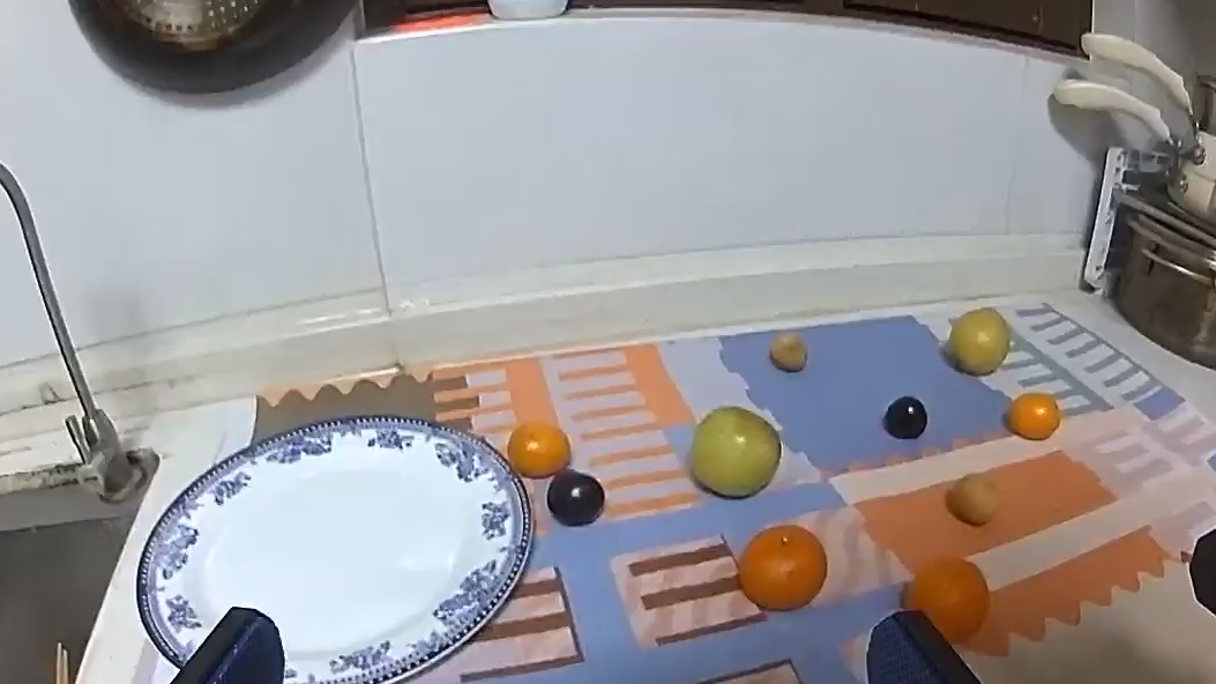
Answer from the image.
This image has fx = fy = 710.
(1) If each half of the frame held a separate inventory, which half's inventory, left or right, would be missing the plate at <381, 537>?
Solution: right
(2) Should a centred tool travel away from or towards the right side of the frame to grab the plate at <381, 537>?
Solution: away from
